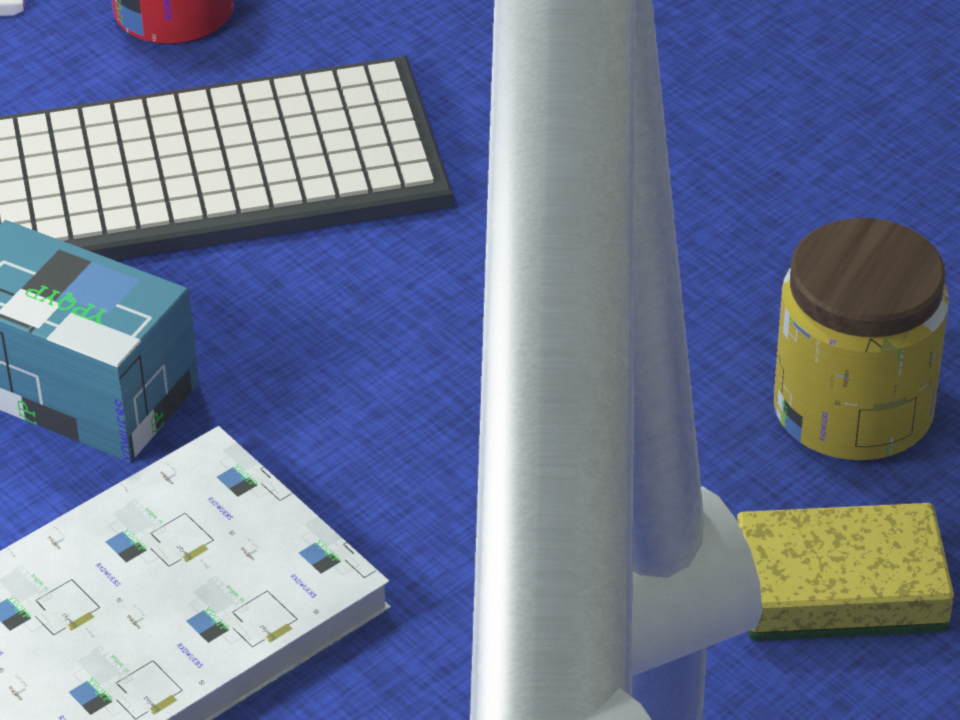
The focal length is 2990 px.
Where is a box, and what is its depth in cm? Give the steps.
Pixel: (90, 343)
Edge pixels: (51, 430), (115, 261)
Apparent size = sqrt((115 - 51)**2 + (430 - 261)**2) = 181 px
True size ~ 9.6 cm
Depth = focal length * true size / apparent size = 2990 * 9.6 / 181 = 158.6 cm
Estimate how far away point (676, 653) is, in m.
1.249
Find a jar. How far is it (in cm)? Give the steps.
Pixel: (860, 339)
Edge pixels: (844, 458), (875, 219)
Apparent size = sqrt((875 - 844)**2 + (458 - 219)**2) = 241 px
True size ~ 12.5 cm
Depth = focal length * true size / apparent size = 2990 * 12.5 / 241 = 155.1 cm
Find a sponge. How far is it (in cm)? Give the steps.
Pixel: (849, 571)
Edge pixels: (843, 507), (849, 636)
Apparent size = sqrt((849 - 843)**2 + (636 - 507)**2) = 129 px
True size ~ 6.7 cm
Depth = focal length * true size / apparent size = 2990 * 6.7 / 129 = 155.3 cm
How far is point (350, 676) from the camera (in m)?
1.460
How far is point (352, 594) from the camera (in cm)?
147.2
